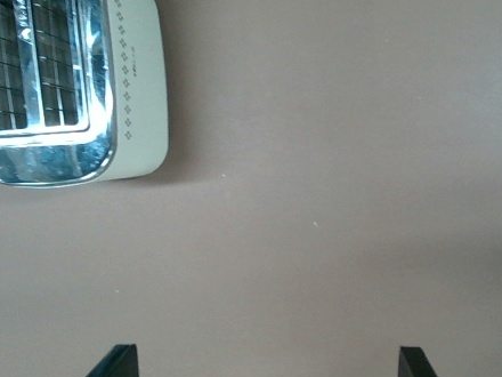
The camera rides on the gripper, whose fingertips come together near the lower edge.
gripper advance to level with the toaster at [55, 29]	303 millimeters
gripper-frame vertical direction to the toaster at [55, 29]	up
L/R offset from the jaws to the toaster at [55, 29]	left by 236 millimeters
